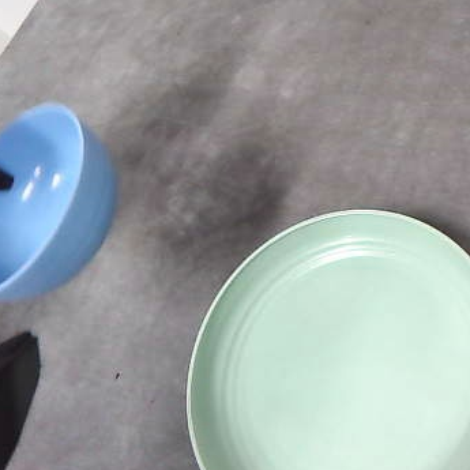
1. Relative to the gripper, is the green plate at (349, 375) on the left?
No
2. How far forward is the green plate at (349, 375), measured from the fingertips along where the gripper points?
199 mm
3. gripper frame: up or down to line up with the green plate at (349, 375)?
Down
